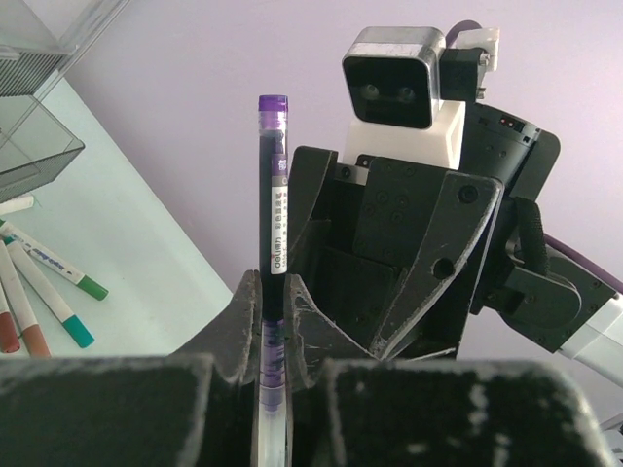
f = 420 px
Question: In this picture, how far from the camera is the spot at pixel (408, 177)? (Unit: centimeters)
Answer: The camera is 19.9 centimeters from the spot at pixel (408, 177).

Question: For the spot at pixel (276, 203) and the spot at pixel (156, 25), whose distance to the camera is larger?
Answer: The spot at pixel (156, 25) is deeper.

Question: Calculate the distance from the spot at pixel (367, 169) to the spot at pixel (156, 25). (Unit: centimeters)
Answer: They're about 63.8 centimeters apart.

